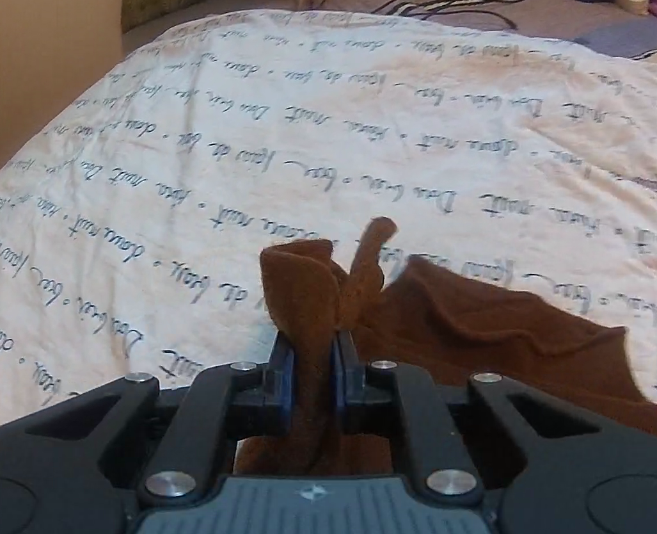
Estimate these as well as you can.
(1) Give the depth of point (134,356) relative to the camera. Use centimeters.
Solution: 32.0 centimeters.
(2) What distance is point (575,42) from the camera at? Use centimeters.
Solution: 59.9 centimeters.
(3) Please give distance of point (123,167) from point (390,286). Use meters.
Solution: 0.293 meters.
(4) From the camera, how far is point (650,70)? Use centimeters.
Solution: 41.9 centimeters.
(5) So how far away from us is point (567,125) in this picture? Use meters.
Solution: 0.391 meters.
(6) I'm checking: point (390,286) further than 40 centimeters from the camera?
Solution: No.
